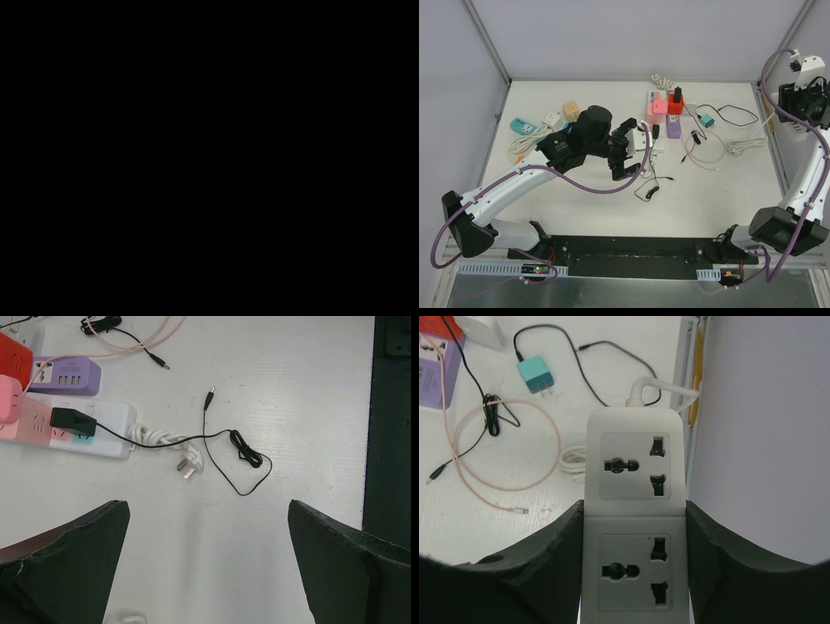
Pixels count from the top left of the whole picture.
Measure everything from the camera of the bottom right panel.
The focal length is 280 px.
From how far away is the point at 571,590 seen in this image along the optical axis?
0.346 ft

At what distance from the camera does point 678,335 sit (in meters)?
0.52

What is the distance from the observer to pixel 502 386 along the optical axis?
45.1 centimetres

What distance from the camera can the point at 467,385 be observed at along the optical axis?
17.38 inches

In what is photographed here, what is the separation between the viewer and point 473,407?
0.44 meters

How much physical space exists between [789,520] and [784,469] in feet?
0.18

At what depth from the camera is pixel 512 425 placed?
45.0 centimetres

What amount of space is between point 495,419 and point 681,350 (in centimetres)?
35.3

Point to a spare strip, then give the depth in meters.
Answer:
(635,463), 0.132 meters

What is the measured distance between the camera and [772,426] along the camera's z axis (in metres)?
0.32

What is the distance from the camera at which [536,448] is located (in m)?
0.45

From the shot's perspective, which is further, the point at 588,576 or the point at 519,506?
the point at 519,506

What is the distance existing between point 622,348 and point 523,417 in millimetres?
213

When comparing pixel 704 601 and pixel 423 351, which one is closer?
pixel 704 601

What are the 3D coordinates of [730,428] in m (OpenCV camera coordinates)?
(0.158, -0.063, 0.404)

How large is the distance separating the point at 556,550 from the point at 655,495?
0.06m

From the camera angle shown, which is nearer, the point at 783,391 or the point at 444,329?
the point at 783,391

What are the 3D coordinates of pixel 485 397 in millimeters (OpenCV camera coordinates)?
(-216, -114, 438)
